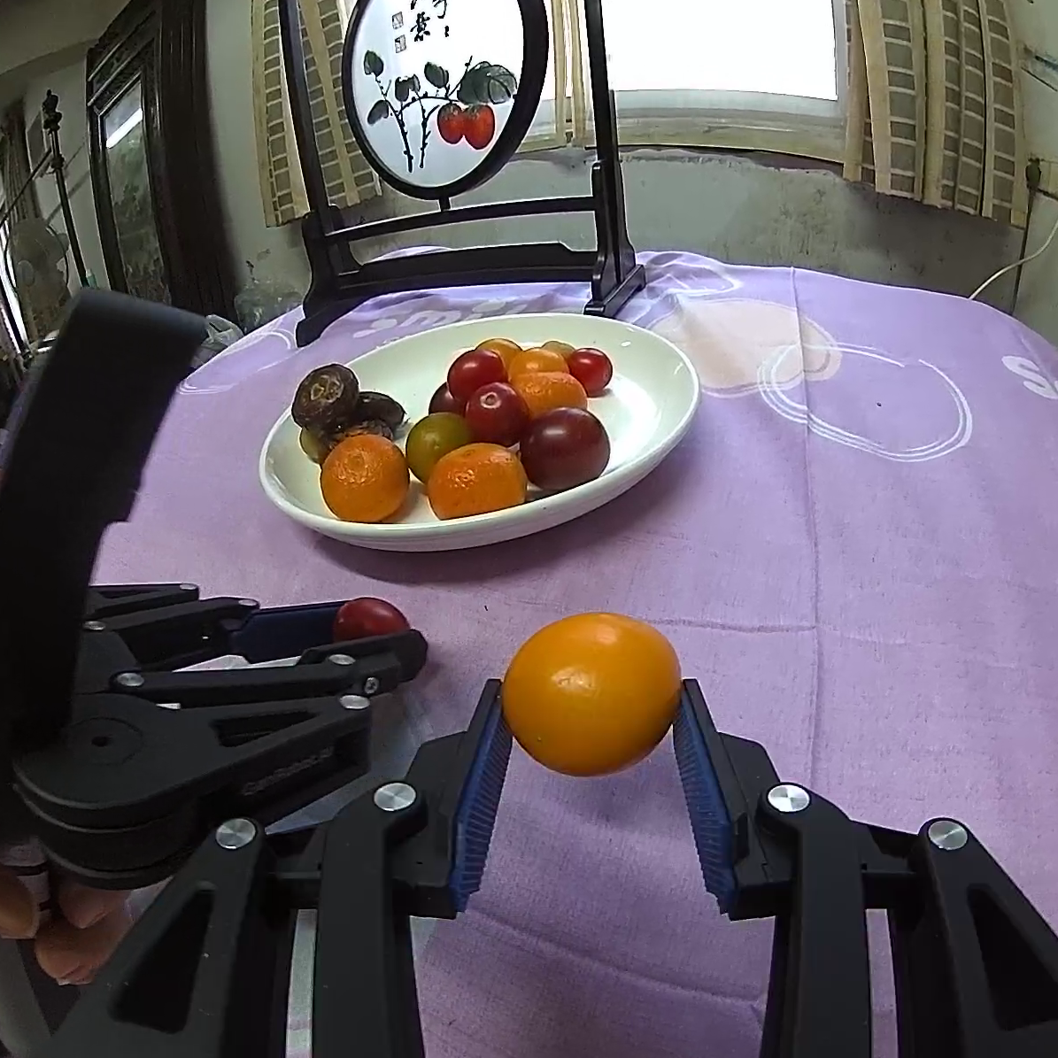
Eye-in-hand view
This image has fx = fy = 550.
The orange tomato near (588, 694) is how far from the camera in cm? Answer in JSON. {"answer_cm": 10.1}
Can I get the width of the orange tomato near (588, 694) in cm? Answer in JSON. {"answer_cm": 3.6}
How far does the bench near (900, 575) lie from the point of view of this shot in cm? Answer in JSON. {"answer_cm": 21.2}
